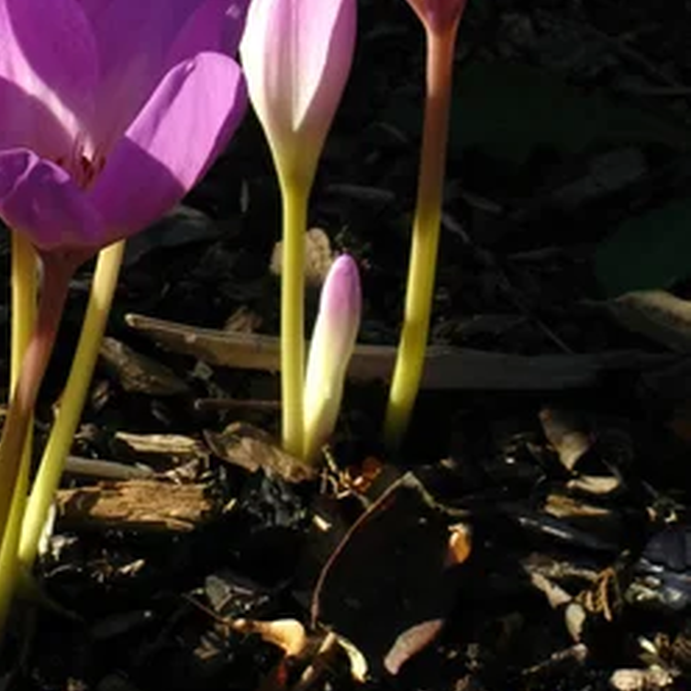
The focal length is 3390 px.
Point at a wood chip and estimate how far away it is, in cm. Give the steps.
Position in the image: (383, 358)
Endpoints: (126, 324), (689, 346)
Span in pixels = sqrt((689 - 126)^2 + (346 - 324)^2) = 563 px
Physical span: about 13.2 cm
Depth = focal length * physical span / span in pixels = 3390 * 13.2 / 563 = 79.5 cm
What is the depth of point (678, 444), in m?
0.771
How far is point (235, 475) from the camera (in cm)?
75.2
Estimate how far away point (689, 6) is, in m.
0.987
